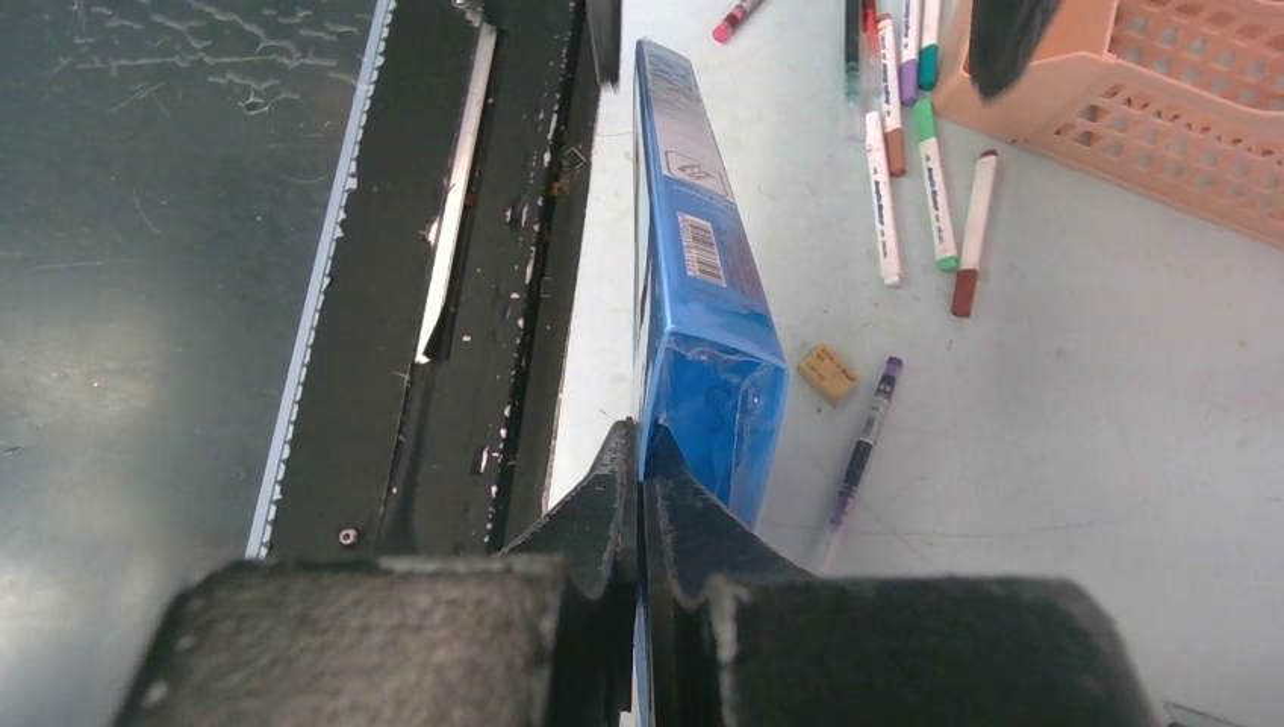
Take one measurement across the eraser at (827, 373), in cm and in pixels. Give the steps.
Physical span ≈ 3.4 cm
Opposite edges: (807, 352), (847, 393)
Span in pixels = √((847 − 807)² + (393 − 352)²) = 57 px
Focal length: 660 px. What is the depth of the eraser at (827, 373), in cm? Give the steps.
Distance from the camera = focal length × physical span ÷ span in pixels = 660 × 3.4 ÷ 57 = 39.4 cm
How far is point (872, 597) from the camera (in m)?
0.033
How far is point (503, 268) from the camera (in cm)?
40.2
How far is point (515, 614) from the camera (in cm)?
3.2
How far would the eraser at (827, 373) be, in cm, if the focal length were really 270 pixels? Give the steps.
Distance from the camera = focal length × physical span ÷ span in pixels = 270 × 3.4 ÷ 57 = 16.1 cm
